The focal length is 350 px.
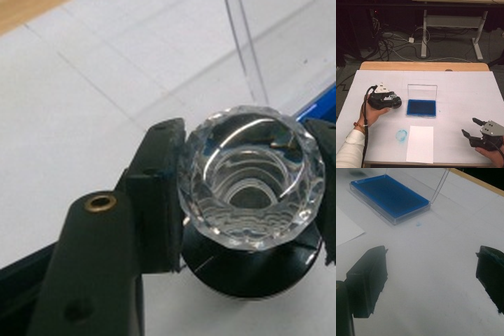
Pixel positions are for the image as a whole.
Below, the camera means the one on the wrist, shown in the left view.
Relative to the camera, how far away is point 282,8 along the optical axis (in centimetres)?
25.3

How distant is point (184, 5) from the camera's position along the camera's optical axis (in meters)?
0.27

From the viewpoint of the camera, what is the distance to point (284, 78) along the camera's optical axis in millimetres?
217

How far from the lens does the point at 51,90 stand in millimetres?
246

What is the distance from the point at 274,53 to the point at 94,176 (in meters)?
0.14

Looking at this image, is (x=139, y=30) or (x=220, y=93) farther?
(x=139, y=30)

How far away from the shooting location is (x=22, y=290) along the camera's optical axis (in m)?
0.07

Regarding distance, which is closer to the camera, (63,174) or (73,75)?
(63,174)

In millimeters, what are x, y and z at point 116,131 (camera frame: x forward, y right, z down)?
(217, -30, -22)

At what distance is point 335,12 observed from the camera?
9.53 inches

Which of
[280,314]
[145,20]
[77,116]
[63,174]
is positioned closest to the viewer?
[280,314]

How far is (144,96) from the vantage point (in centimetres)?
22.9

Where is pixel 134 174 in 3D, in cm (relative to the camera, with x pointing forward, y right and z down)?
(8.2, -0.7, 0.1)

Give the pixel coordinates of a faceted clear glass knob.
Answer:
(252, 179)

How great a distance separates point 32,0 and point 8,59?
0.10 meters

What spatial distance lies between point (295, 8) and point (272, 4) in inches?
0.71

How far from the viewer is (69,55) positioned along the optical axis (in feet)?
0.86

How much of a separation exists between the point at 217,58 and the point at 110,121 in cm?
8.5
